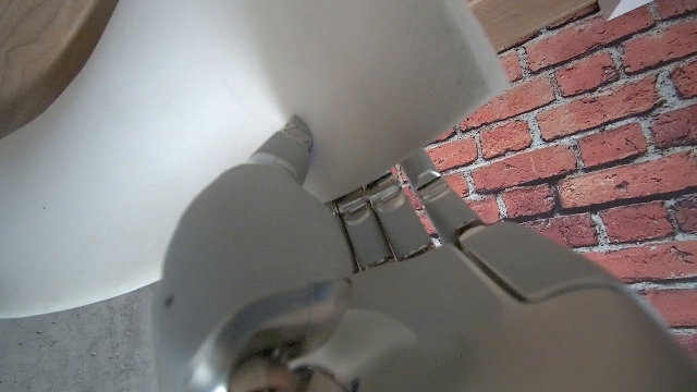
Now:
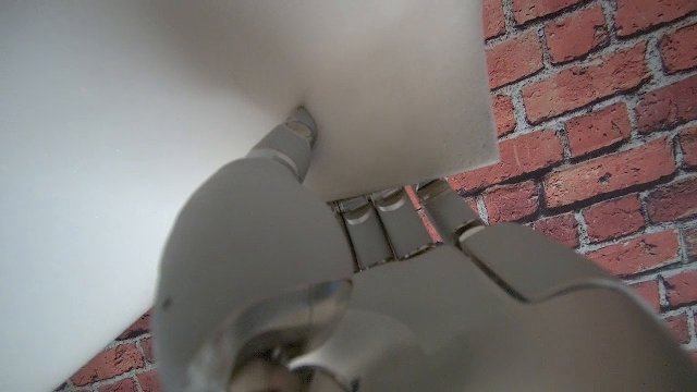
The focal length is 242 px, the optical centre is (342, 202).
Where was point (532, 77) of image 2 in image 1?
[545, 107]
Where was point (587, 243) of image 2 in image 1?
[607, 242]
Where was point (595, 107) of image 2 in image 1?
[607, 127]
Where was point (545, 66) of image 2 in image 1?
[556, 98]
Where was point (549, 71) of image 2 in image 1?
[560, 101]
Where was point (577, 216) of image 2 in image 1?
[594, 217]
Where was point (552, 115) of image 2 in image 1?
[565, 134]
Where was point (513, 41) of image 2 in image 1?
[528, 83]
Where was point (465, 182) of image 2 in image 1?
[487, 183]
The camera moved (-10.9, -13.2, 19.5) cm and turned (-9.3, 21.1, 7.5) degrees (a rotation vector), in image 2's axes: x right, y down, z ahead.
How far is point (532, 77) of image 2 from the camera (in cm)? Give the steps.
Match in image 1: (545, 107)
Lens distortion: small, but non-square pixels can throw off triangulation
Depth ≈ 37.9 cm
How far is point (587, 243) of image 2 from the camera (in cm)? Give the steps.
Match in image 1: (607, 242)
Lens distortion: small
With the camera's turn undone = (607, 242) rotated by (9.3, -21.1, -7.5) degrees = (462, 176)
Parallax in x = 462 - 587 = -125 px
Pixels from centre = 462 - 342 = 120 px
Depth = (focal length × move right - pixels from centre × move ahead) / parallax = (242 × (-10.9) - 120 × 19.5) / (-125) = (-2637.8 - 2340) / (-125) = -4977.8 / (-125) = 39.8 cm
